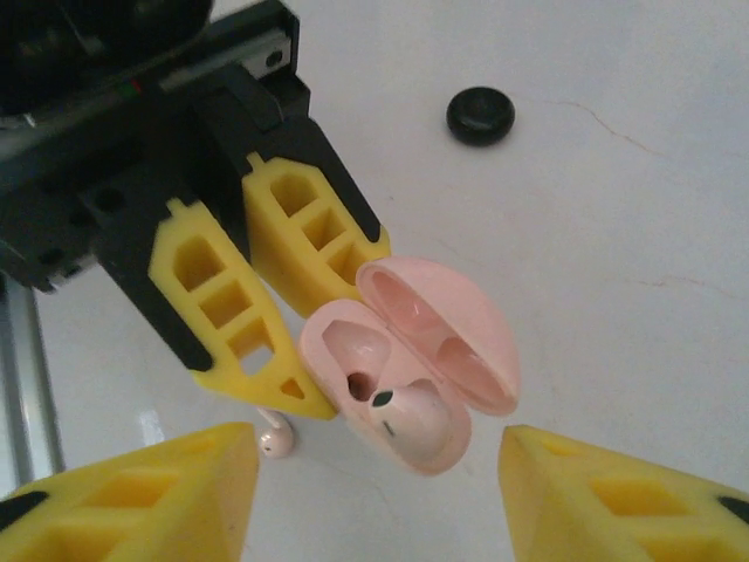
Q1. If the lid located at (433, 307) were pulled directly toward the earbud located at (276, 441), would it move to the right or left in the image?
A1. Left.

Q2. Suppose a haze effect is added that grows stronger toward the top of the picture; which of the earbud located at (276, 441) or the lid located at (433, 307) looks hazier?
A2. The lid.

Q3. Which direction, left or right, must x grow across the image so that the earbud located at (276, 441) gets a smaller x than the lid located at (433, 307)?
A3. Right.

Q4. Trimming the picture strip by strip from its top, does the lid located at (433, 307) survive longer than the earbud located at (276, 441)?
A4. No.

